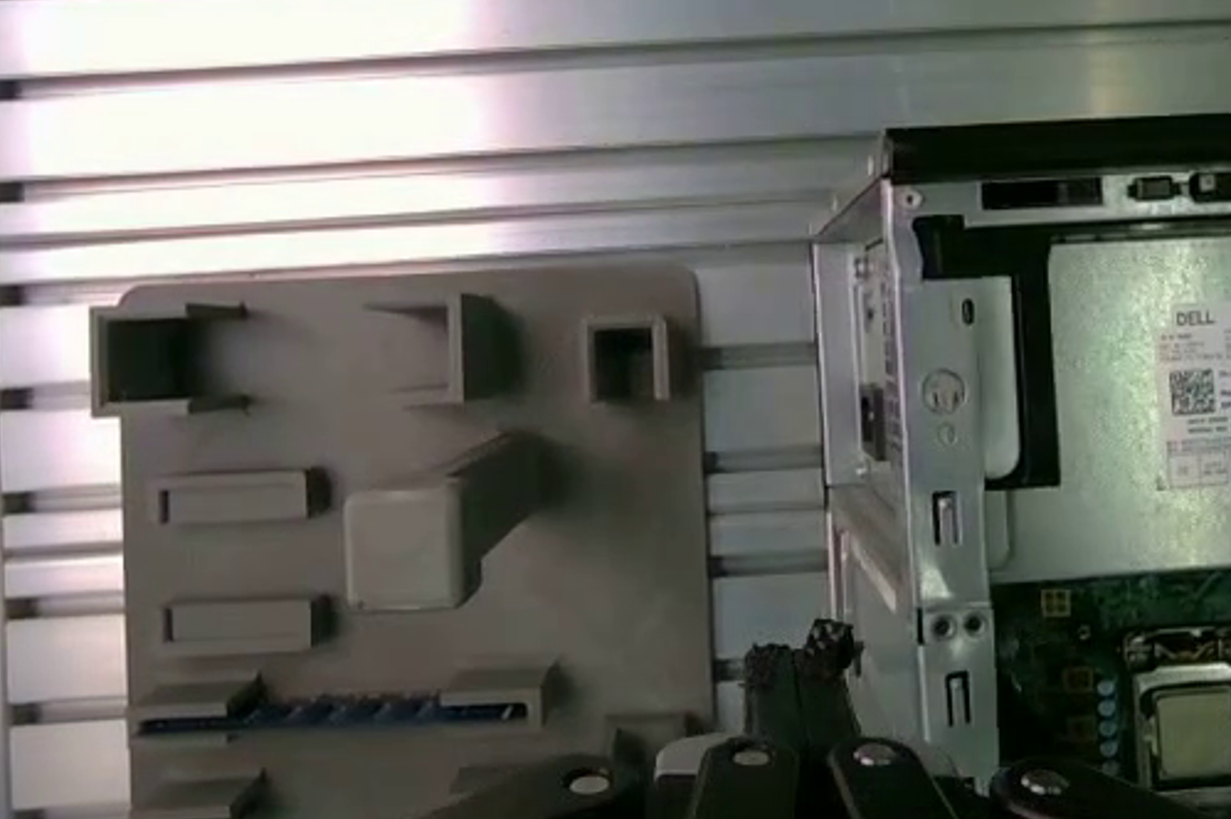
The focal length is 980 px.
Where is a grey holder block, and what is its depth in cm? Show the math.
Location: (250, 497)
Edge pixels: (157, 502), (322, 494)
Size in pixels = √((322 - 157)² + (502 - 494)²) = 165 px
Real size ≈ 6.0 cm
Depth = focal length × real size / size in pixels = 980 × 6.0 / 165 = 35.6 cm
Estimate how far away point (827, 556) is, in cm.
37.4
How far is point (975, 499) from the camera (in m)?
0.21
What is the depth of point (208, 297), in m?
0.37
